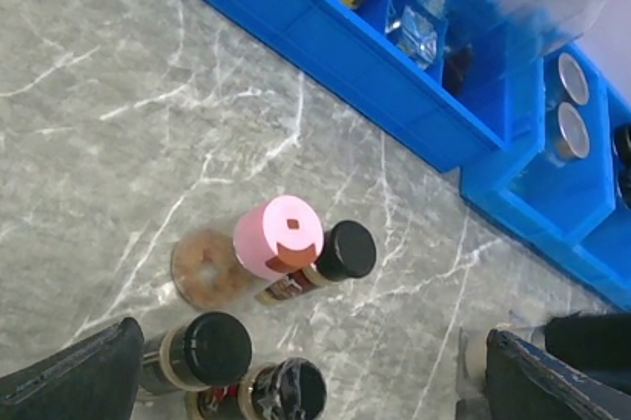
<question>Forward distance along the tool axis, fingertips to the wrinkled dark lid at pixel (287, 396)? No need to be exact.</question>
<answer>8 cm forward.</answer>
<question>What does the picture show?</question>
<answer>Several lidded jars stand on a grey marble-patterned surface near some storage bins, with dark gripper fingers at the lower edges.</answer>
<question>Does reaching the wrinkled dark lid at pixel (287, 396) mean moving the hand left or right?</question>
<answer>Pretty sure it's left.</answer>
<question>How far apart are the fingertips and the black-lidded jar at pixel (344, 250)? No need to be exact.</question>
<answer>The fingertips are 25 cm from the black-lidded jar at pixel (344, 250).</answer>
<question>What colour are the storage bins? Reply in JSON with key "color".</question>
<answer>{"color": "blue"}</answer>
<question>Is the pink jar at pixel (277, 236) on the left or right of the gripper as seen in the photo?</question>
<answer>I'm going with left.</answer>
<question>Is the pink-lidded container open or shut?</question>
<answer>The pink-lidded container is shut.</answer>
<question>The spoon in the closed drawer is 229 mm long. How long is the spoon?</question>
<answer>The spoon is 229 mm long.</answer>
